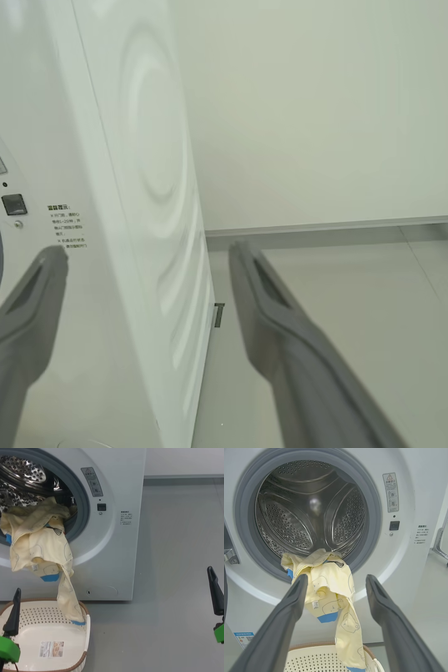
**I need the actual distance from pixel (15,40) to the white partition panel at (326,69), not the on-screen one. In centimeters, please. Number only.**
78.0

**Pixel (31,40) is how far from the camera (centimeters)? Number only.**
28.9

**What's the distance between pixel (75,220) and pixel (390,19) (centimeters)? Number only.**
84.1

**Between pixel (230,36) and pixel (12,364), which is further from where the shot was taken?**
pixel (230,36)

